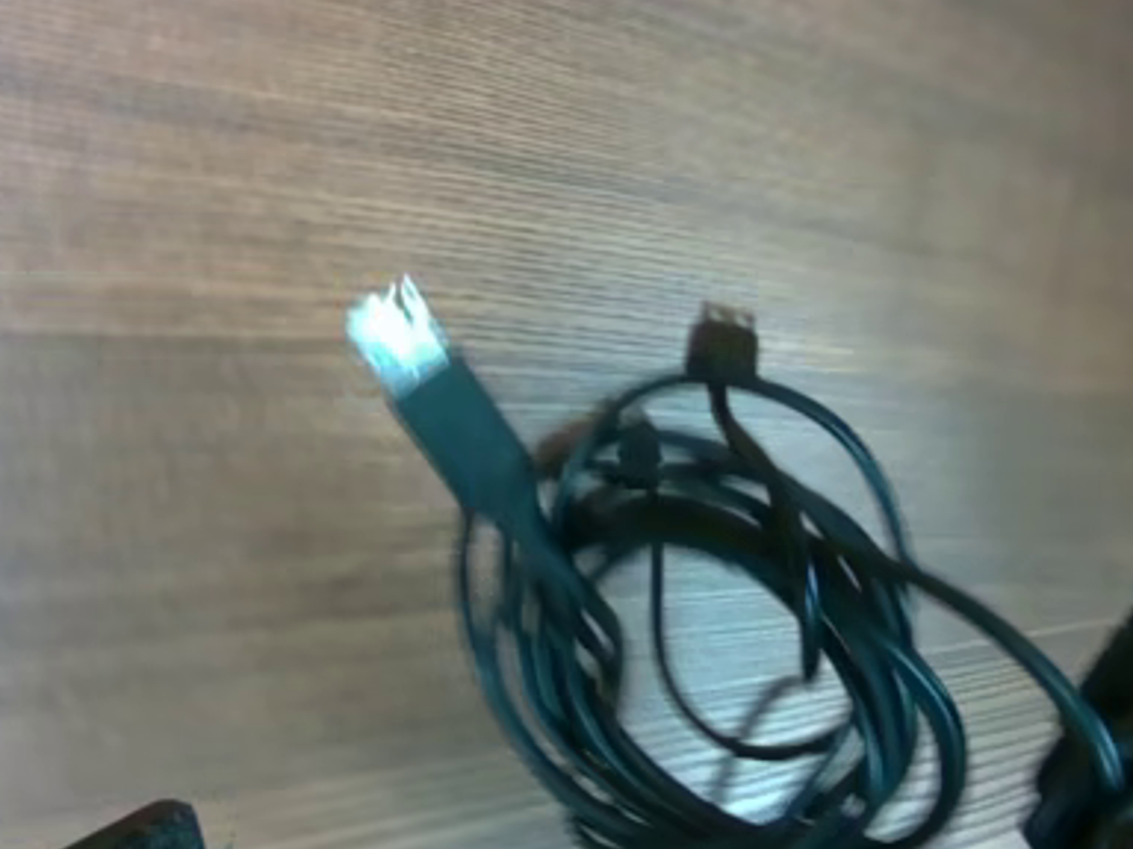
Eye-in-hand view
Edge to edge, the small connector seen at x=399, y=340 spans 2.3cm.
